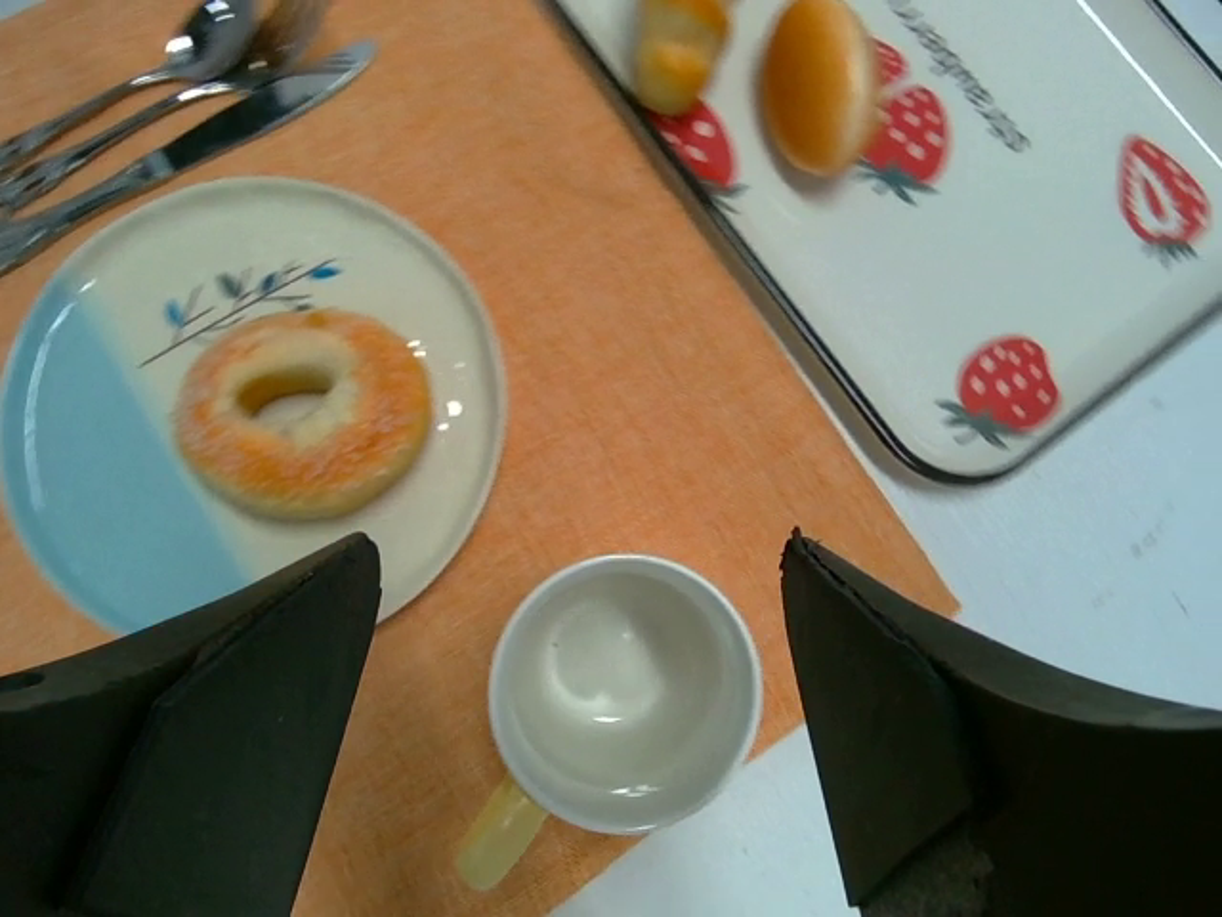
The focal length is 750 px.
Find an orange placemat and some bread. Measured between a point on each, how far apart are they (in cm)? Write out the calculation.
Orange placemat: at (669, 434), depth ≈ 33.2 cm
Bread: at (821, 81), depth ≈ 32.8 cm
Difference across the image ≈ 17.0 cm
Depth difference = 33.2 − 32.8 = 0.4 cm
Total distance = √(difference across the image² + depth difference²) = √(17.0² + 0.4²) = 17.0 cm
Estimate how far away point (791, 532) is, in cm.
32.4
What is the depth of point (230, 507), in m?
0.311
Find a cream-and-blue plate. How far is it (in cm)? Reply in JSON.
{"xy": [121, 526], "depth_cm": 30.6}
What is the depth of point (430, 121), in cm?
34.7
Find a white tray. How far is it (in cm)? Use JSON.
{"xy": [982, 287], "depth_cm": 36.0}
